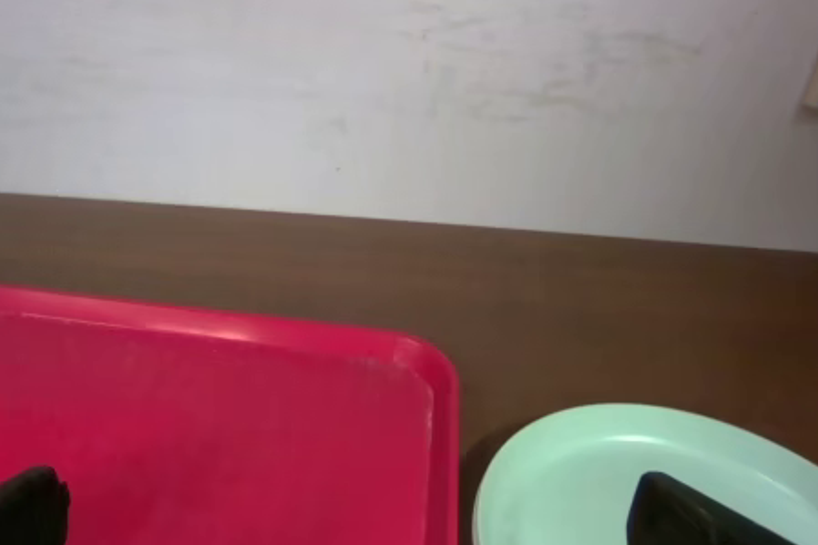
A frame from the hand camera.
hand lateral shift for the plate near (565, 469) (millimeters) = 115 right
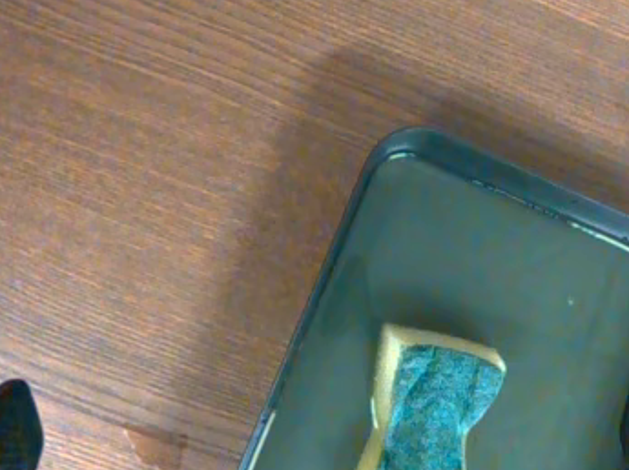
hand lateral shift for the sponge (millimeters) = 46 right
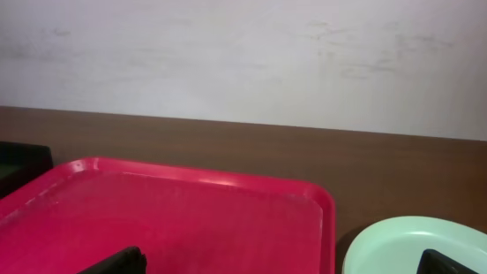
hand lateral shift for the dark tray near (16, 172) (millimeters) = 346 left
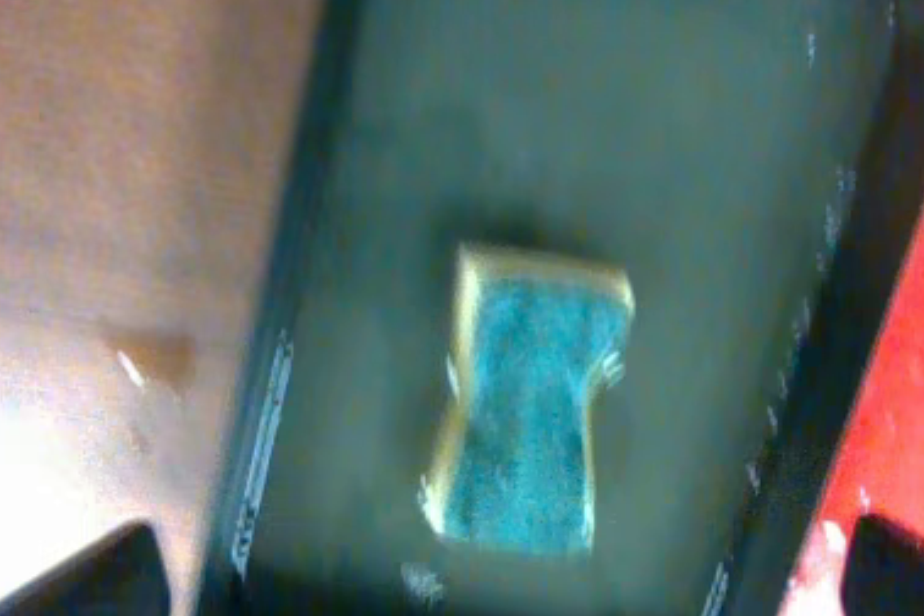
hand lateral shift for the dark tray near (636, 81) (millimeters) = 42 right
